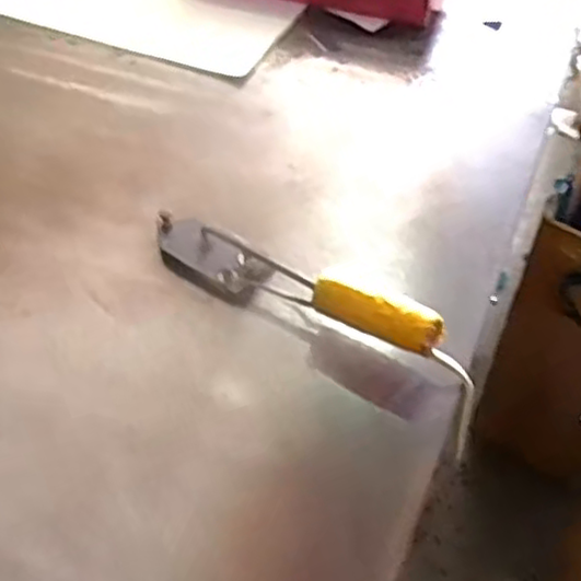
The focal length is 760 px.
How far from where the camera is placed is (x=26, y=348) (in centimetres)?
61.9

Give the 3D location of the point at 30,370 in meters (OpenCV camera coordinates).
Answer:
(-0.197, 0.063, 0.606)

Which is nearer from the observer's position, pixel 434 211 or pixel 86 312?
pixel 86 312

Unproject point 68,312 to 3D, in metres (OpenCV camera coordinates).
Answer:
(-0.177, 0.020, 0.640)

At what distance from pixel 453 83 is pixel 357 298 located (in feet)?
1.19

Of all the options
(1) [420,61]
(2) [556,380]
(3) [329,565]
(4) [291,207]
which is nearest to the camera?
(3) [329,565]

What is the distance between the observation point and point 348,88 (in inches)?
32.27

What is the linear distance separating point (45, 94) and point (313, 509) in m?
0.53

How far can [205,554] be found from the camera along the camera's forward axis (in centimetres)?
50.2

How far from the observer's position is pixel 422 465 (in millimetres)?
532

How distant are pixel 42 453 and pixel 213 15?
54.6 centimetres

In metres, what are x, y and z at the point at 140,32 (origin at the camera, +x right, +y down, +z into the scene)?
(-0.160, -0.279, 0.891)

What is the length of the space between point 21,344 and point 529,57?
1.995 ft

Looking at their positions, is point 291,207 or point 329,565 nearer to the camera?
point 329,565

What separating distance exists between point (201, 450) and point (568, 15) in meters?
0.68

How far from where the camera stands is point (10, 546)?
51.3 centimetres

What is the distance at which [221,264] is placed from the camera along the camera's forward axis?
0.65m

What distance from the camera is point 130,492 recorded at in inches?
21.00

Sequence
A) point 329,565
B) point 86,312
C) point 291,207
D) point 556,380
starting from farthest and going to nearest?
point 556,380, point 291,207, point 86,312, point 329,565

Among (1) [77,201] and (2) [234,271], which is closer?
(2) [234,271]

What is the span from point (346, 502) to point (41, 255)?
1.124 ft

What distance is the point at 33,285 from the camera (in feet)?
2.16

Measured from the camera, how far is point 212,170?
754mm
